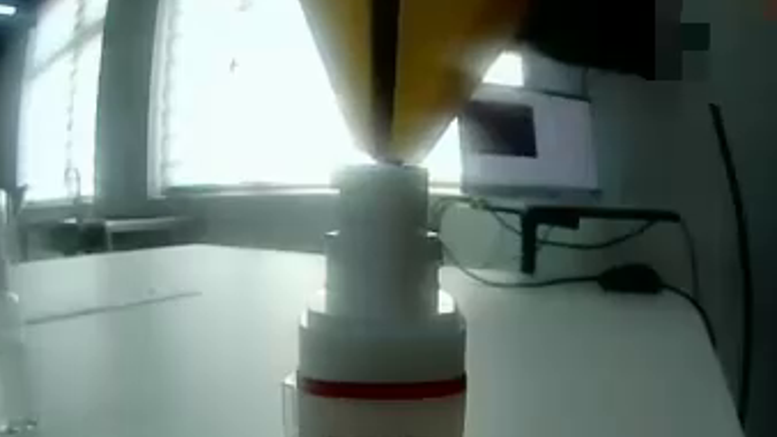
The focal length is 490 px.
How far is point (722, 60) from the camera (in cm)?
74.4
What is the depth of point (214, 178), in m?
1.948
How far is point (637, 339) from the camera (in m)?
0.378
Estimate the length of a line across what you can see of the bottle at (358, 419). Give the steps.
Physical size ≈ 2.8 cm
Opposite edges: (297, 419), (463, 419)
Size in pixels = 463 - 297 = 166 px
